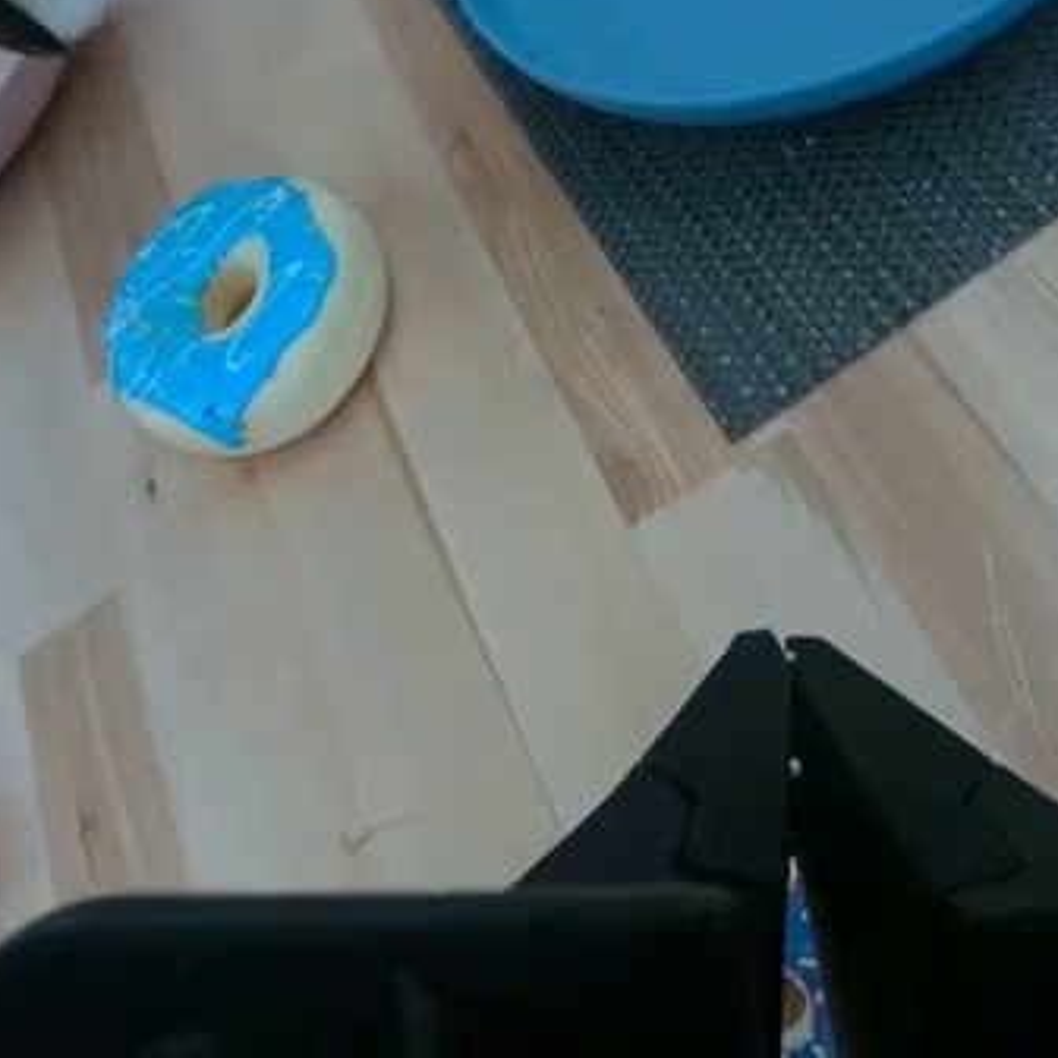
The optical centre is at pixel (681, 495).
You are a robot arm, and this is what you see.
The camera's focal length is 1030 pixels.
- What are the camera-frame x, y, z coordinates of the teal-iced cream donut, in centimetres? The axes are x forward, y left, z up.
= (28.3, 12.0, 5.6)
